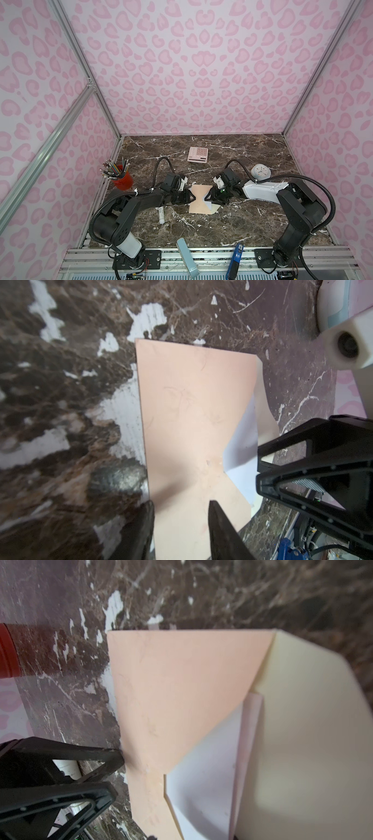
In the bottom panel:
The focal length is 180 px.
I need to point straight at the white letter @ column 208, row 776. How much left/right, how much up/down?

right 1.0 cm; up 2.6 cm

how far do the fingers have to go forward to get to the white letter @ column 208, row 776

approximately 0.8 cm

